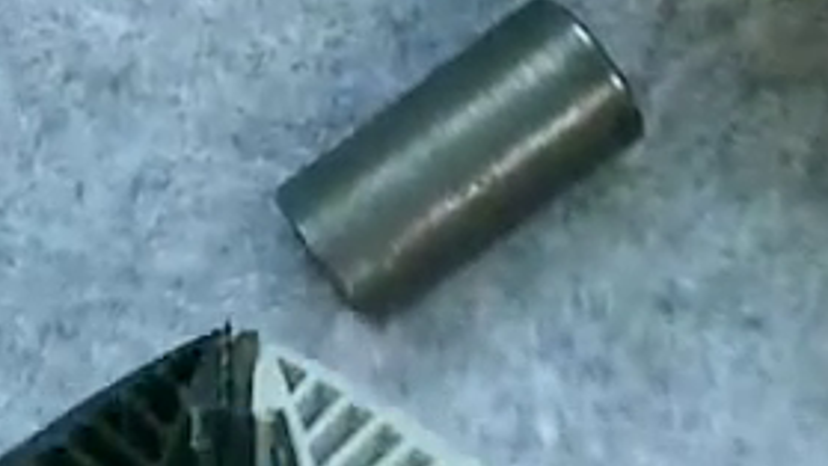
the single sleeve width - 0.016 meters
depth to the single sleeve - 0.125 meters
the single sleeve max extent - 0.033 meters
